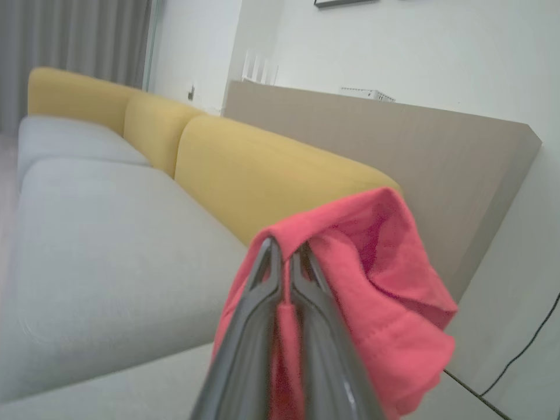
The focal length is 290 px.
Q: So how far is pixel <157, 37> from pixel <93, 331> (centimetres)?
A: 312.8 centimetres
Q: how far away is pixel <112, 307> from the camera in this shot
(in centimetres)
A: 49.8 centimetres
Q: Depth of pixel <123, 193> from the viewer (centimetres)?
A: 97.2 centimetres
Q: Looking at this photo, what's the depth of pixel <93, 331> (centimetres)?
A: 45.4 centimetres
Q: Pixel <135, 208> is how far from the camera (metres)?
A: 0.877 metres
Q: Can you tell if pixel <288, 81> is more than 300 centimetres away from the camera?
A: no
